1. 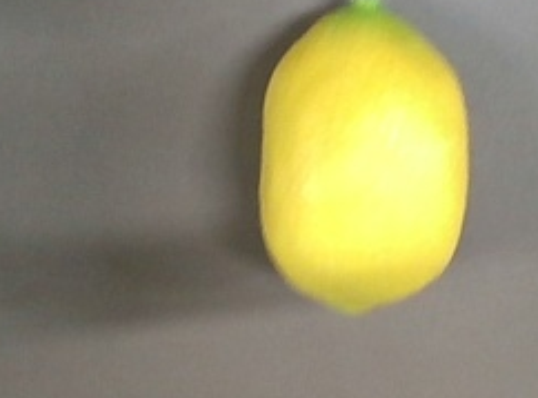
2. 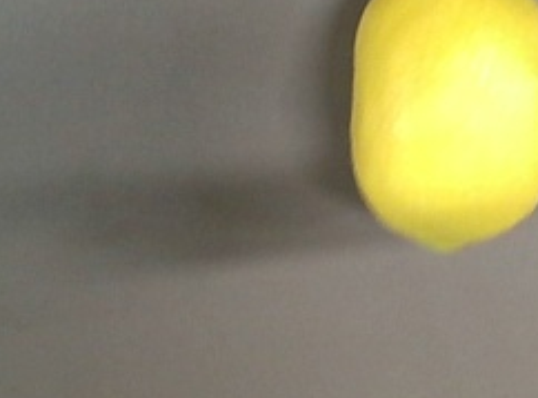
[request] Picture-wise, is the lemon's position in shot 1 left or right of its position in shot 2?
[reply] Left
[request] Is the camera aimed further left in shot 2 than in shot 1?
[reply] Yes
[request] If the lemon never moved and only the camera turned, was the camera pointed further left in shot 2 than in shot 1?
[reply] Yes
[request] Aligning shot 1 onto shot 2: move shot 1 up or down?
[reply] Up
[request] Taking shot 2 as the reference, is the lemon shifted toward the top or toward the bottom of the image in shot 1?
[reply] Toward the bottom
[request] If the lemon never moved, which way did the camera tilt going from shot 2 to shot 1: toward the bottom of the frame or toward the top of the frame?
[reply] Toward the top of the frame
